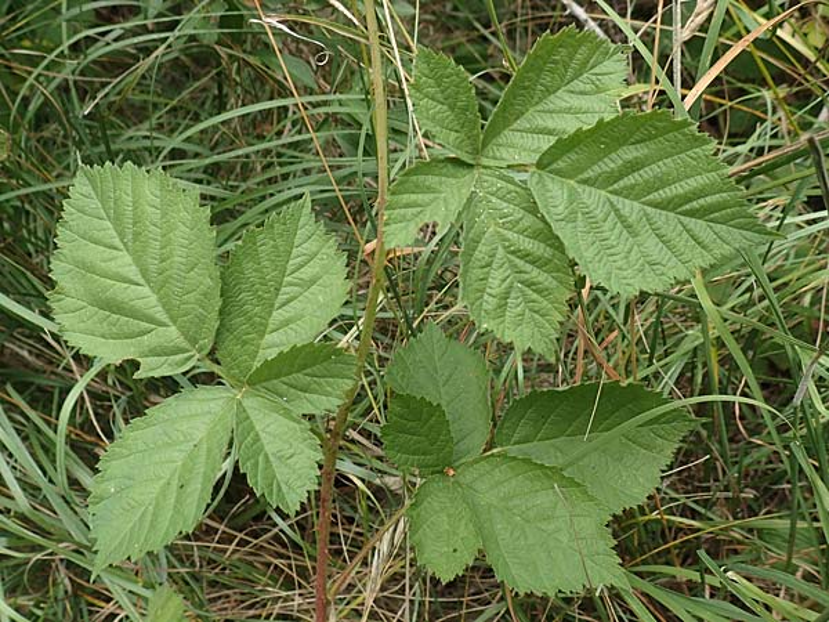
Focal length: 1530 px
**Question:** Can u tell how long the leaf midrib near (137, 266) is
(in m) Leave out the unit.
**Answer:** 0.077

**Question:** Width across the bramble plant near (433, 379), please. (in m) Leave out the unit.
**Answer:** 0.250

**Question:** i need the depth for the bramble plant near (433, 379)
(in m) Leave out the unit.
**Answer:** 0.591

